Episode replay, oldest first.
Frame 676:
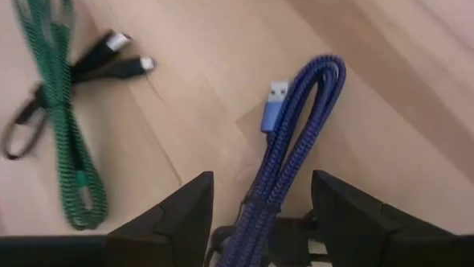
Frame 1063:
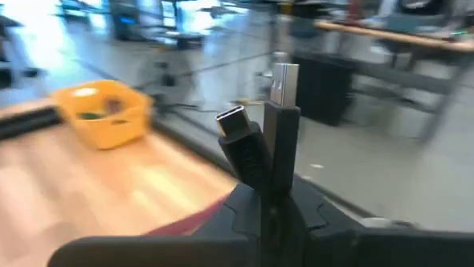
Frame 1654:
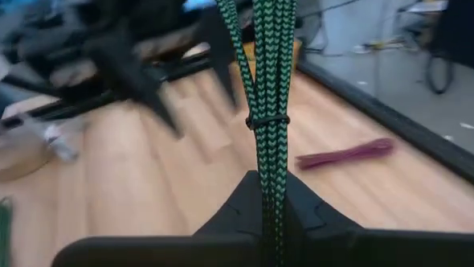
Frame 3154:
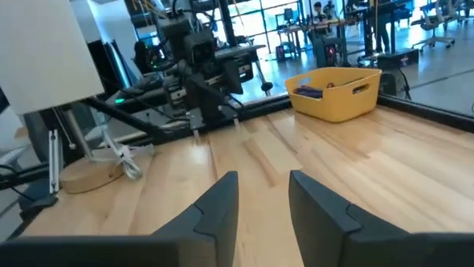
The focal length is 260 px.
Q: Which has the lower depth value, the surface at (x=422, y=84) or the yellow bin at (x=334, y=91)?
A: The yellow bin at (x=334, y=91)
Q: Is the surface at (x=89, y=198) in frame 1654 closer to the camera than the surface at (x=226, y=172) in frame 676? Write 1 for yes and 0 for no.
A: 0
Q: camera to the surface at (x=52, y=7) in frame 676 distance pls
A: Around 16.1 centimetres
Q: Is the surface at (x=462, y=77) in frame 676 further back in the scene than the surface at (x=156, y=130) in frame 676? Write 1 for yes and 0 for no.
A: 0
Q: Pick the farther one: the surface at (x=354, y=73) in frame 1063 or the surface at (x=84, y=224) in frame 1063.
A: The surface at (x=354, y=73) in frame 1063
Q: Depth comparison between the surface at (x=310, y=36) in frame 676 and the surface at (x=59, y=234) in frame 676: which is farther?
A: The surface at (x=59, y=234) in frame 676
